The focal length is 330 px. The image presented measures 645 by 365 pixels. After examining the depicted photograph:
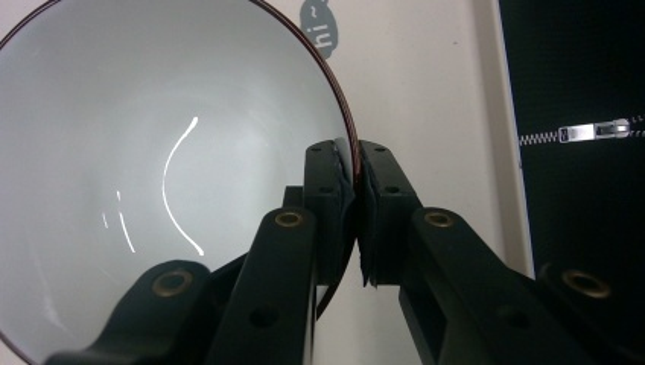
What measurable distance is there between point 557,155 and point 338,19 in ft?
0.427

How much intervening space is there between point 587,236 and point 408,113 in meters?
0.110

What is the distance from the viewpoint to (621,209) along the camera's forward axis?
0.167 meters

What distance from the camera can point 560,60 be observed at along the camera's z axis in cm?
17.0

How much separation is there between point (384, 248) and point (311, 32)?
121 mm

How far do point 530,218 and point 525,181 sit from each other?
1.8 cm

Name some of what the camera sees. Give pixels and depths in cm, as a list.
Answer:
- bowl (136,166): 14.1 cm

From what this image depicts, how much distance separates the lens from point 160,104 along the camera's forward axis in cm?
13.4

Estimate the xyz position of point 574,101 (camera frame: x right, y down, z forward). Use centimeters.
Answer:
(13.0, -4.2, 16.9)

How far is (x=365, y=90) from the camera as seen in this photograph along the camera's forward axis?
16.1cm

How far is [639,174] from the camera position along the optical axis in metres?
0.168

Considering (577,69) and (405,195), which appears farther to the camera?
(577,69)

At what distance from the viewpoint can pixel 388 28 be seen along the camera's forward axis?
163 millimetres

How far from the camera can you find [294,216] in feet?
0.254

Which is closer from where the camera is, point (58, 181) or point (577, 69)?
point (58, 181)

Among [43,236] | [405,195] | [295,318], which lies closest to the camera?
[295,318]

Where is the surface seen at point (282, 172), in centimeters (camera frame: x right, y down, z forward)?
(-1.7, -0.4, 14.1)

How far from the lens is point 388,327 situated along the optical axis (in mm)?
157
